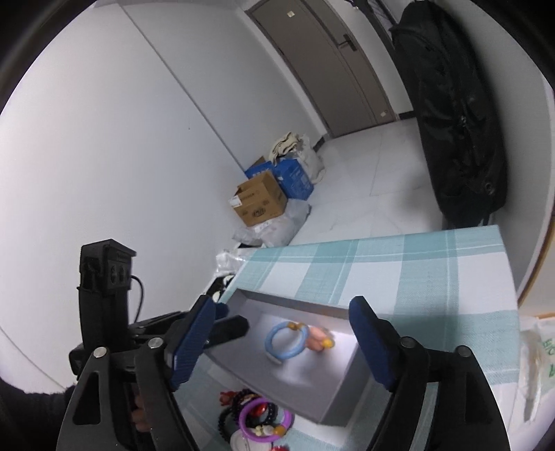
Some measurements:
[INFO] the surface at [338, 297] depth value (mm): 256
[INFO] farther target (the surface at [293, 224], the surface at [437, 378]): surface at [293, 224]
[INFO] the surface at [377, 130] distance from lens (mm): 1845
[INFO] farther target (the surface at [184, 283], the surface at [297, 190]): surface at [297, 190]
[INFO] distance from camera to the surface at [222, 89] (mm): 1269
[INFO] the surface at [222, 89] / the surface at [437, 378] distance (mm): 1776
